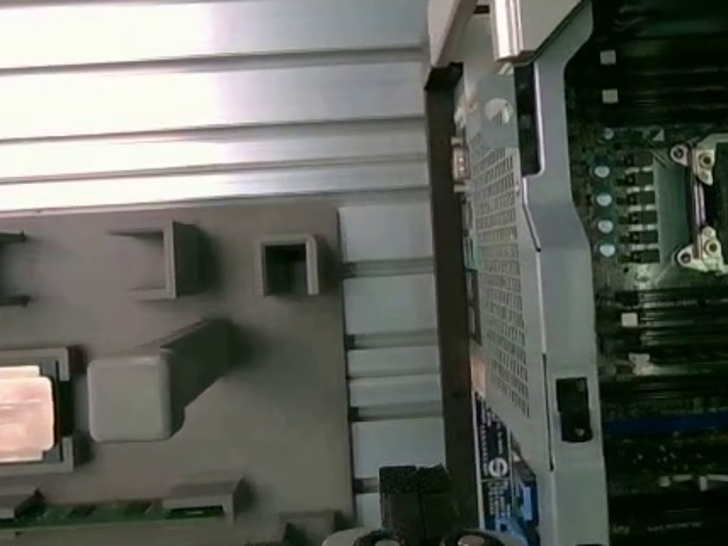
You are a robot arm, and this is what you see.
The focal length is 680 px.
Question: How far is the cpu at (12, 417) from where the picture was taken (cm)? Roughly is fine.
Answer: The cpu at (12, 417) sits 36 cm from the camera.

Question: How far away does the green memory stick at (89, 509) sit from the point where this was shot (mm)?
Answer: Relative to the camera, the green memory stick at (89, 509) sits at a depth of 366 mm.

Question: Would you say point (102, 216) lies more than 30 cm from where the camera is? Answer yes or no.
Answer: Yes.

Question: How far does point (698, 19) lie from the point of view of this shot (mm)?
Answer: The depth of point (698, 19) is 330 mm.

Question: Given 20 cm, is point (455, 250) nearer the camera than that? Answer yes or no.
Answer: No.

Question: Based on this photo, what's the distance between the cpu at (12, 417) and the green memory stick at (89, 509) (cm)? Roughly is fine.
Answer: A string stretched from the cpu at (12, 417) to the green memory stick at (89, 509) would measure 6 cm.

